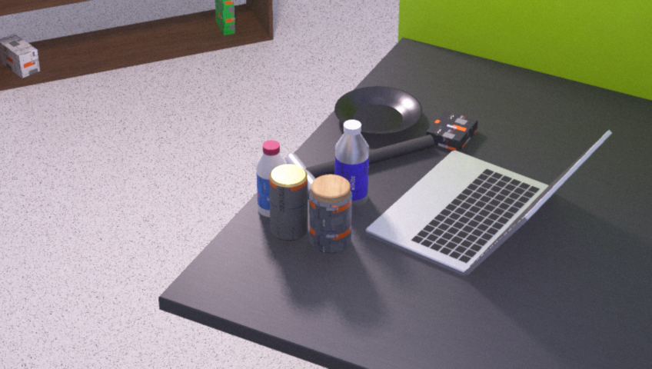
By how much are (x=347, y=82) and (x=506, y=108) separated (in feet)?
5.33

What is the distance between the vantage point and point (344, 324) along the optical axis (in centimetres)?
240.5

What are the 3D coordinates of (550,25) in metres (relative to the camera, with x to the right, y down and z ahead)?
(0.451, -0.319, 2.981)

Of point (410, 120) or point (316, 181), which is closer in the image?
point (316, 181)

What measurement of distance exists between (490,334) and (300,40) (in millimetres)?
2473

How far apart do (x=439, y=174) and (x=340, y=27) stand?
2134 millimetres

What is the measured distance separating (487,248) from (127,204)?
5.582ft

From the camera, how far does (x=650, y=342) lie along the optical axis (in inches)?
93.37

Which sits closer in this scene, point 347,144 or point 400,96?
point 347,144

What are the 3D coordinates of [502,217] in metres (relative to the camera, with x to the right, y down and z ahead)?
(0.312, 0.059, 2.619)

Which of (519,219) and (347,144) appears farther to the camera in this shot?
(347,144)

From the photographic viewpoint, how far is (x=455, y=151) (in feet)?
9.15

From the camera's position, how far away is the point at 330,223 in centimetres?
251.1

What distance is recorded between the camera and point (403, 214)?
262.7 cm

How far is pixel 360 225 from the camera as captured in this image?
2.62m

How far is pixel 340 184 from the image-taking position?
2.51 metres

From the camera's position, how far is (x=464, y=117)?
112.64 inches
